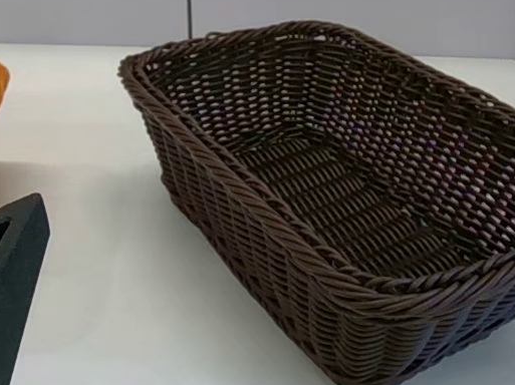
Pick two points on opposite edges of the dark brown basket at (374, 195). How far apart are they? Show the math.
Actual size ≈ 19.1 cm
Edge pixels: (228, 268), (449, 76)
Apparent size = √((449 - 228)² + (268 - 76)²) = 293 px
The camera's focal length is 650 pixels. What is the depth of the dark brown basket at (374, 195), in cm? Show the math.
Distance from the camera = focal length · actual size / apparent size = 650 · 19.1 / 293 = 42.4 cm
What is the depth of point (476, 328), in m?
0.333
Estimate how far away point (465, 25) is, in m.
0.633
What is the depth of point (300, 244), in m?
0.298
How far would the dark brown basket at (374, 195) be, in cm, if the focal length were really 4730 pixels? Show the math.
Distance from the camera = focal length · actual size / apparent size = 4730 · 19.1 / 293 = 308.3 cm
